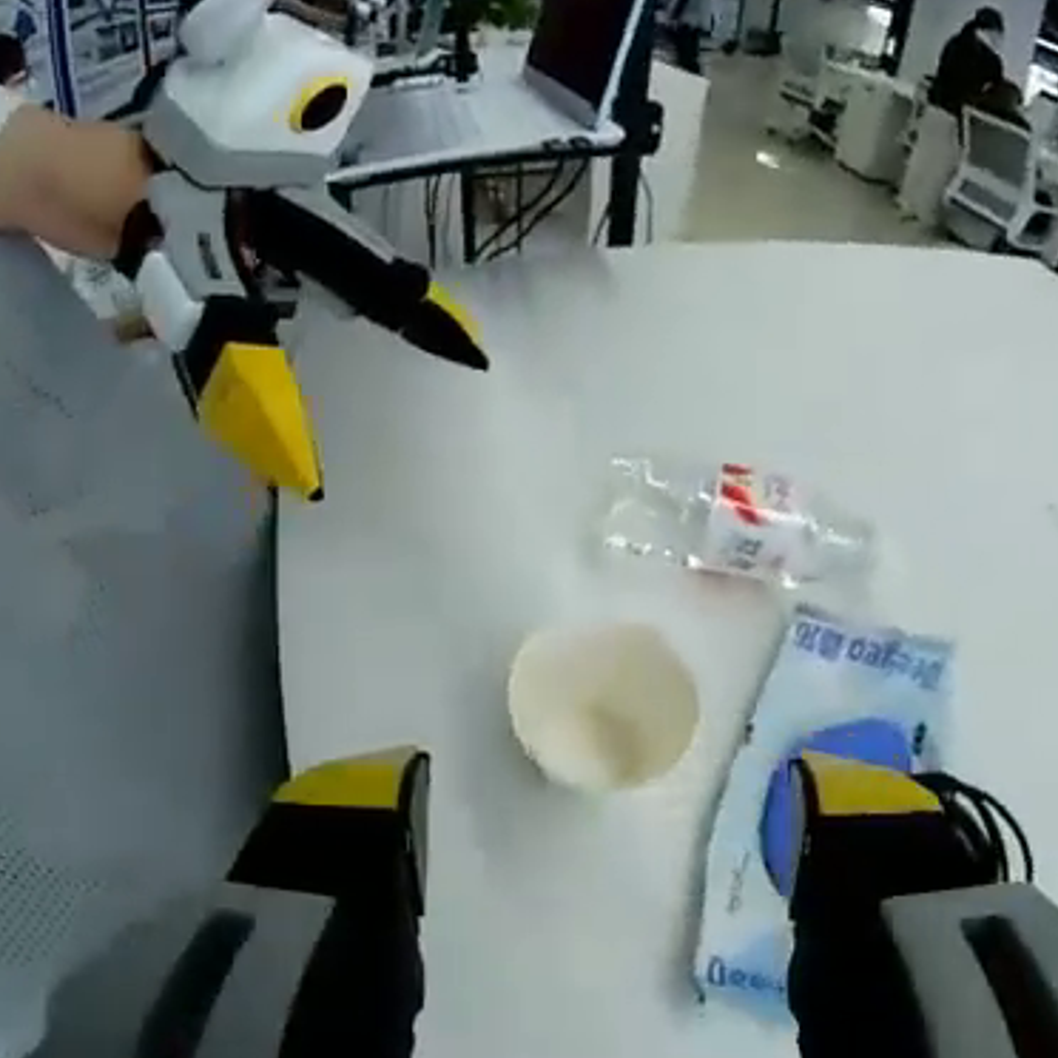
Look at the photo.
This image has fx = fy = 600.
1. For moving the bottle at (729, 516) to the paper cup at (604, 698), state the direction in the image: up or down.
down
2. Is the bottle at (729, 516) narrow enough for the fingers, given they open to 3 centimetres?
no
